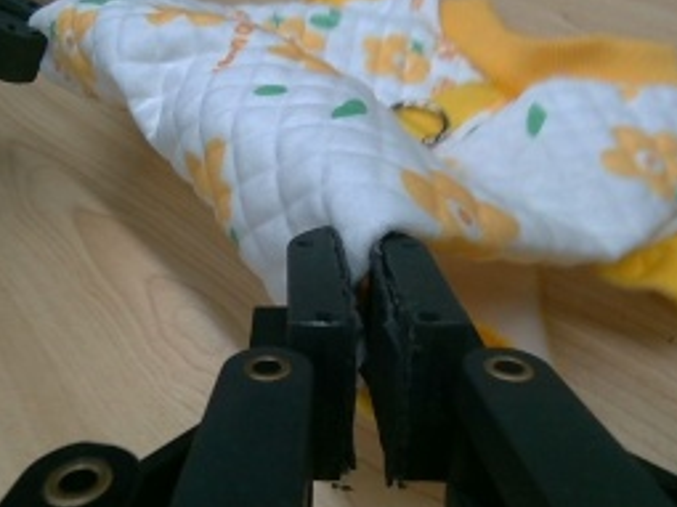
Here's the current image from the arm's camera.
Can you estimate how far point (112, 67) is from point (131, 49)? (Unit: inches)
0.3 inches
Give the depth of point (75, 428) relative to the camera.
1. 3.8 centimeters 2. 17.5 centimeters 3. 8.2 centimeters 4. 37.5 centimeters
2
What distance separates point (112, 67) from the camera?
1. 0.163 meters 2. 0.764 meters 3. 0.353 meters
1
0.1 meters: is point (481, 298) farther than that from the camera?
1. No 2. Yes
2
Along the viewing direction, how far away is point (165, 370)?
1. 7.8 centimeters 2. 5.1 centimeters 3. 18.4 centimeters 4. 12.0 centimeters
3
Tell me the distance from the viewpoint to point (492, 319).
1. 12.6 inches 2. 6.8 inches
2
